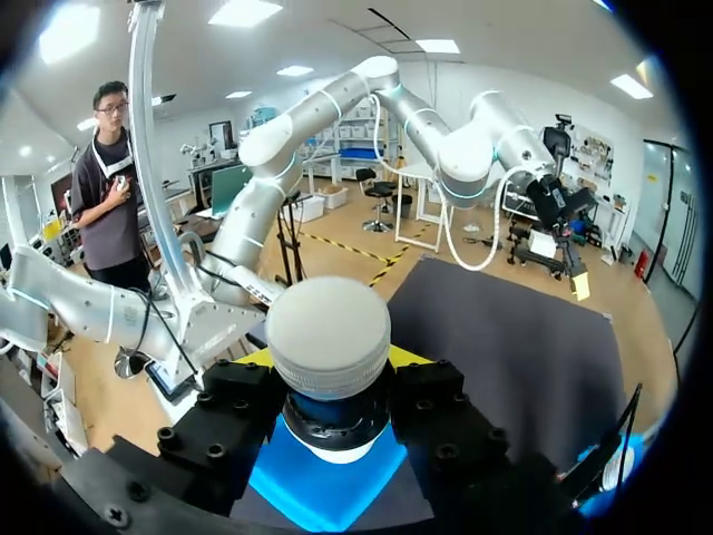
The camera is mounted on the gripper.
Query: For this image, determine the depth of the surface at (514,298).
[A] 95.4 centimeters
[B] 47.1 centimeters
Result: [B] 47.1 centimeters
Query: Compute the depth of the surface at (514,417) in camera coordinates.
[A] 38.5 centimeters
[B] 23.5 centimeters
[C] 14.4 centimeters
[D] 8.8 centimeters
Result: [B] 23.5 centimeters
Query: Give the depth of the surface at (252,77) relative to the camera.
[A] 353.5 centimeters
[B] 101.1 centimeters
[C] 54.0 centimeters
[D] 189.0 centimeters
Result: [A] 353.5 centimeters
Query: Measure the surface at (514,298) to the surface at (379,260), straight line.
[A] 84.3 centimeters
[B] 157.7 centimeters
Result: [B] 157.7 centimeters
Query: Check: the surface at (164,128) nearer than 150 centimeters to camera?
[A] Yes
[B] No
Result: [B] No
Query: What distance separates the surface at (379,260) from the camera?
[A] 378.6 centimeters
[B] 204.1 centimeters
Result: [B] 204.1 centimeters
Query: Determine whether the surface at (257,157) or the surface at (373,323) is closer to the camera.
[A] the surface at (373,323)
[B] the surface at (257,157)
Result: [A] the surface at (373,323)
